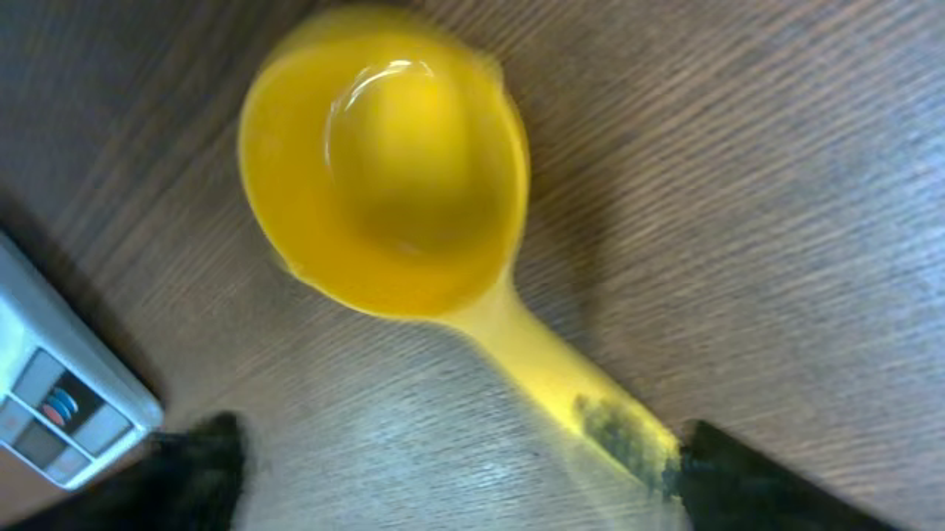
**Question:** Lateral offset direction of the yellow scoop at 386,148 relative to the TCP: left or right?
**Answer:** left

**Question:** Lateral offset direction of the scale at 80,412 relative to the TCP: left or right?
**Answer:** left

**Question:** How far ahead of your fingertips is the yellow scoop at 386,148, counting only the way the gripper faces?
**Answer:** 5.5 centimeters

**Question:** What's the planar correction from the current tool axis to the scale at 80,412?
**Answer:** left by 19.9 centimeters, then down by 9.8 centimeters

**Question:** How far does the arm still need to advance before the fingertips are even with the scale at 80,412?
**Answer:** 11.6 centimeters

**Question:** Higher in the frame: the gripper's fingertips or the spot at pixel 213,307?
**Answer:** the spot at pixel 213,307

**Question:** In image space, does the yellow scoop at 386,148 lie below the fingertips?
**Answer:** no

